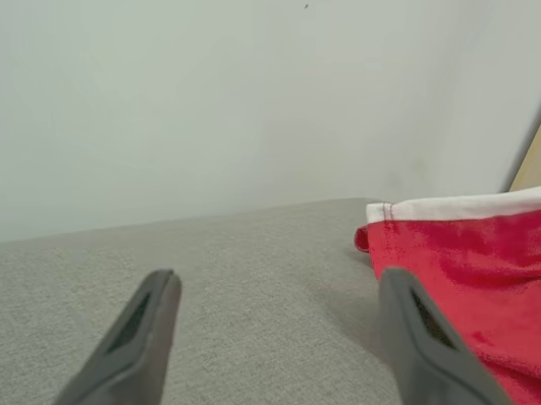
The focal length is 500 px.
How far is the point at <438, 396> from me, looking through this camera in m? About 0.076 m.
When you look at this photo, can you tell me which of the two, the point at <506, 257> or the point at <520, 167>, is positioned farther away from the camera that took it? The point at <520, 167>.
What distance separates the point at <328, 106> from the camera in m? About 0.816 m.
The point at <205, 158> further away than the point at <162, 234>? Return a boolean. True
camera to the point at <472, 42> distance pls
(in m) About 1.018 m.
